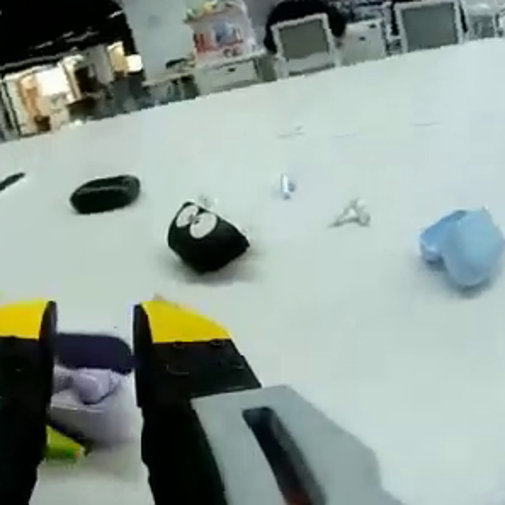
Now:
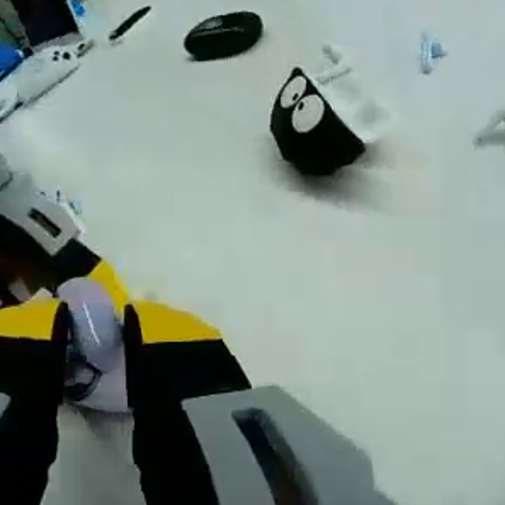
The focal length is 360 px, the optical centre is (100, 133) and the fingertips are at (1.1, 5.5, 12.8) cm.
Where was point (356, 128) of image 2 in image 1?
[241, 230]
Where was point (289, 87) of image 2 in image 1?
[183, 213]
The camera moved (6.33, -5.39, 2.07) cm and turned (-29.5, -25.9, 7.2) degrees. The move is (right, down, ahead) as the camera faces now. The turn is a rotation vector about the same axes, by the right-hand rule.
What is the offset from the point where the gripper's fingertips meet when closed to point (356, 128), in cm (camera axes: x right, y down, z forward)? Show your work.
Same point in image 1: (241, 230)
Lens distortion: too large to triangulate
Depth by eye ~ 17.0 cm
Right of the camera ~ 14.9 cm
Down from the camera ~ -0.3 cm
Offset = (right, down, depth) - fingertips = (14.9, -0.3, 17.0) - (1.1, 5.5, 12.8) = (13.8, -5.8, 4.2) cm
Between the fingers? no
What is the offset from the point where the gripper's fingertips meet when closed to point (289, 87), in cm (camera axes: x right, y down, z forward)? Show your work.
Same point in image 1: (183, 213)
Lens distortion: too large to triangulate
Depth by eye ~ 18.2 cm
Right of the camera ~ 10.7 cm
Down from the camera ~ -2.6 cm
Offset = (right, down, depth) - fingertips = (10.7, -2.6, 18.2) - (1.1, 5.5, 12.8) = (9.6, -8.1, 5.4) cm
Between the fingers? no
